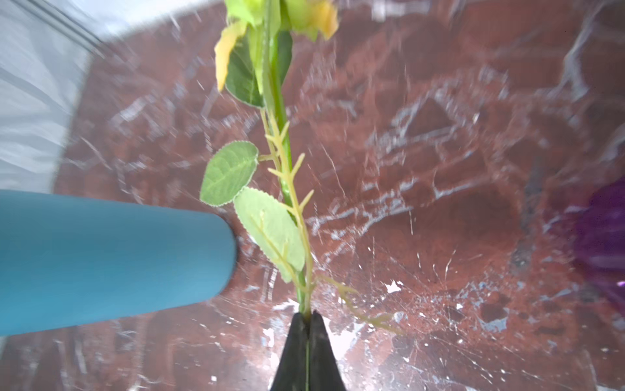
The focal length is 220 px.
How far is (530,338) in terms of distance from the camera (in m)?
0.164

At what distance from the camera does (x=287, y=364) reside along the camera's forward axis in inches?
2.59

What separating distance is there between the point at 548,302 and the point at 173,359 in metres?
0.387

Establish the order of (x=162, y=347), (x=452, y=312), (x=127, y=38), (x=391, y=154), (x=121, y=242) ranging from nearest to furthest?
1. (x=121, y=242)
2. (x=452, y=312)
3. (x=391, y=154)
4. (x=162, y=347)
5. (x=127, y=38)

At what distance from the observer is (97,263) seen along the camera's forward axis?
146 mm

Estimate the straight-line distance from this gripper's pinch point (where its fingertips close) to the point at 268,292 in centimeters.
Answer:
16.6

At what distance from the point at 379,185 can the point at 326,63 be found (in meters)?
0.163

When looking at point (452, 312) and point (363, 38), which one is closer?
point (452, 312)

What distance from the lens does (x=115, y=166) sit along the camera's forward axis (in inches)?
15.96

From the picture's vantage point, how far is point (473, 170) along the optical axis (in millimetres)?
198

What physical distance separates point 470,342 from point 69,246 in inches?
11.55

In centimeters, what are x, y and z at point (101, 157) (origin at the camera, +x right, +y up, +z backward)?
(-39.5, 7.3, -42.8)

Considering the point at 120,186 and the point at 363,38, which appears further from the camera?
the point at 120,186

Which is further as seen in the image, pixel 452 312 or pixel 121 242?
pixel 452 312

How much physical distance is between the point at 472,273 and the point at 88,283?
0.285 metres

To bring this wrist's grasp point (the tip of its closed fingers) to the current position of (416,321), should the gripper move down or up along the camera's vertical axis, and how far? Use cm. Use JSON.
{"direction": "down", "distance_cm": 5.1}

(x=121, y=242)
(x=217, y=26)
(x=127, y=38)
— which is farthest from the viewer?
(x=127, y=38)

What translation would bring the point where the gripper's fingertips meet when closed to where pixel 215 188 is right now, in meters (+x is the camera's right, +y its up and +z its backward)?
(-0.046, 0.055, -0.024)

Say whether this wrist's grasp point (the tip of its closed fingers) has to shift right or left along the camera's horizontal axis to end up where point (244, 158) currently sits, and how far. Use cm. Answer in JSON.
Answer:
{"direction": "left", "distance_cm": 2.9}

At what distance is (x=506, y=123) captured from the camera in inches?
7.66

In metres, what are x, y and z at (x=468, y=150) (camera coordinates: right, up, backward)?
(0.151, 0.040, -0.201)

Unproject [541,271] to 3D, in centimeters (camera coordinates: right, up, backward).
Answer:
(18.3, -5.3, -16.9)

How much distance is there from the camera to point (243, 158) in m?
0.112

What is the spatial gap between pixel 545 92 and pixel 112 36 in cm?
77.3

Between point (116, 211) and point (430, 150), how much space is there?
0.908 ft

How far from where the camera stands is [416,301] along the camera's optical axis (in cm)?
19.5

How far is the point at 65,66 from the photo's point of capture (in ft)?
1.764
